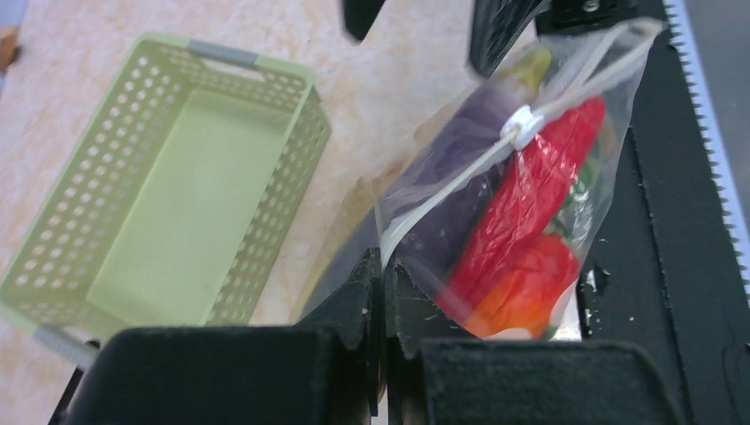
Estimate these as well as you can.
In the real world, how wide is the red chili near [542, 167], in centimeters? Best guess: 2.6 centimeters.
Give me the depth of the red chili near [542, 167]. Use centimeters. Around 15.9 centimeters.
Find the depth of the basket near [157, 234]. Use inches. The camera is 16.3 inches from the basket near [157, 234].
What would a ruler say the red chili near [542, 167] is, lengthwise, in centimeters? It's about 9.4 centimeters long.
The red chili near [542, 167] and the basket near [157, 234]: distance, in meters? Roughly 0.404 meters.
